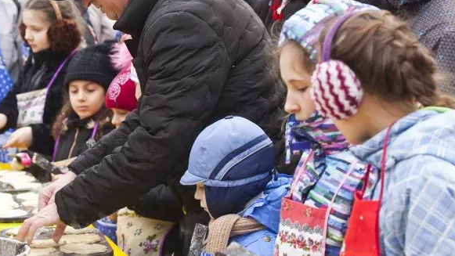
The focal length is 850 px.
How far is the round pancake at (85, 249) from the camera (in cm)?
261.3
